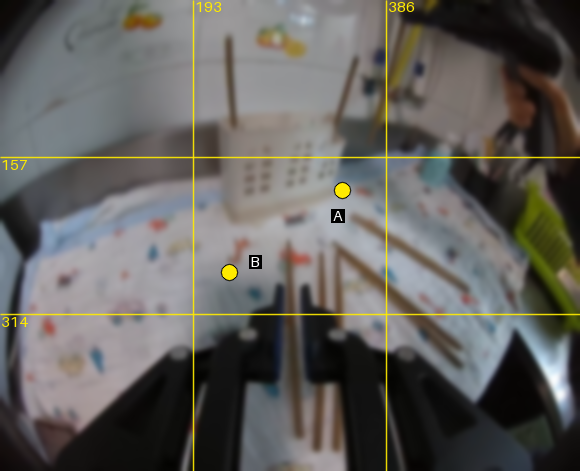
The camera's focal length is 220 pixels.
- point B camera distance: 10.1 inches
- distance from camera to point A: 16.6 inches
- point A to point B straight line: 10.7 inches
